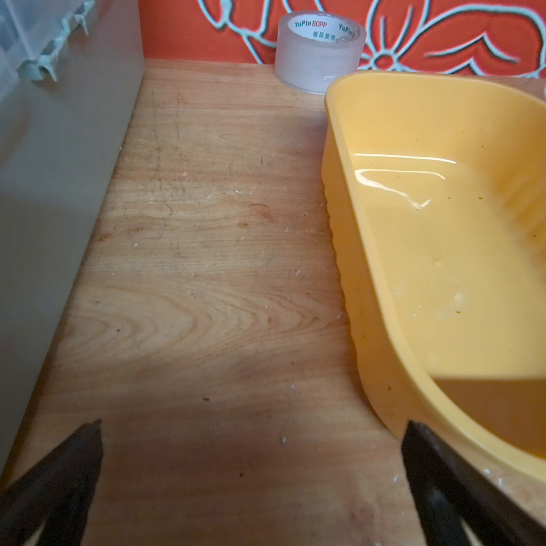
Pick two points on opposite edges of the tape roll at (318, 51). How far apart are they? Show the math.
Actual span: about 9.2 cm
Edge pixels: (276, 46), (360, 59)
Span in the image = sqrt((360 - 276)^2 + (59 - 46)^2) = 85 px
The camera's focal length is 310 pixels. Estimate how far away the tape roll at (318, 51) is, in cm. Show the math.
Depth = focal length * actual span / span in the image = 310 * 9.2 / 85 = 33.6 cm
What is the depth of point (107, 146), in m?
0.22
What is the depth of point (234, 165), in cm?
26.2
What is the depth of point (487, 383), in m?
0.16
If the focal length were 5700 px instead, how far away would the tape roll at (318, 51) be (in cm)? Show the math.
Depth = focal length * actual span / span in the image = 5700 * 9.2 / 85 = 616.9 cm
